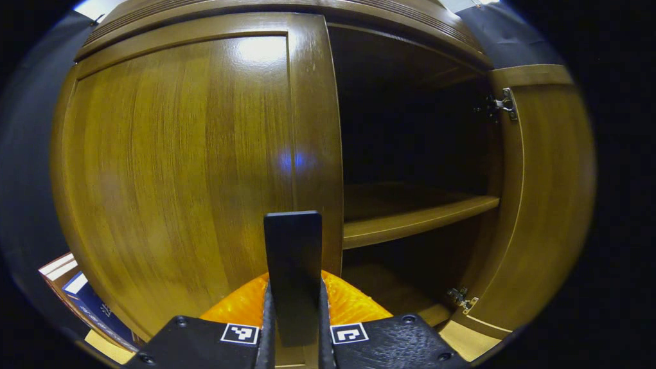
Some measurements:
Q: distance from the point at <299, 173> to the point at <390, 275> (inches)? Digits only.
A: 17.9
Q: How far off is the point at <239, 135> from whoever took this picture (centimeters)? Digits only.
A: 11.9
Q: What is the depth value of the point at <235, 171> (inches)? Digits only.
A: 4.8
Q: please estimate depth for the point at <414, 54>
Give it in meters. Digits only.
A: 0.184
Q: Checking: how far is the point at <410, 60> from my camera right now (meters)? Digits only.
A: 0.203
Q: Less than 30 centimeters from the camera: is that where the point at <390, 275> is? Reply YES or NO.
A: NO
